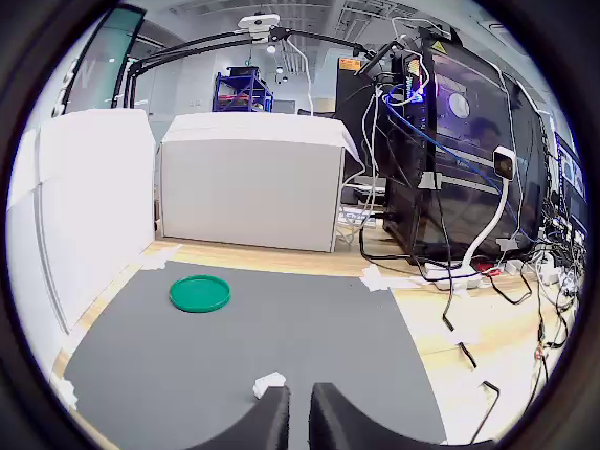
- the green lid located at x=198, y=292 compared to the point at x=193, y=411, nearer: the point at x=193, y=411
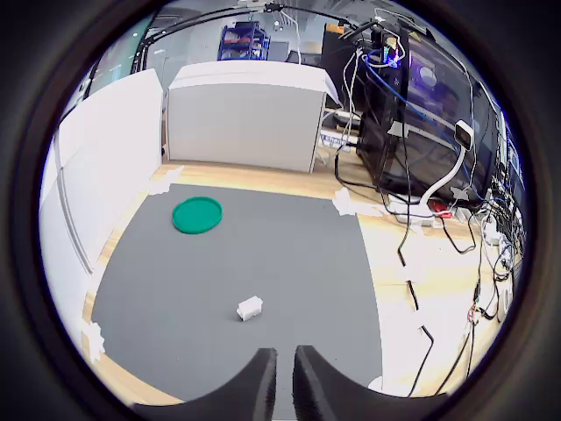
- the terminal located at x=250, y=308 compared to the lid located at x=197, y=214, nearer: the terminal
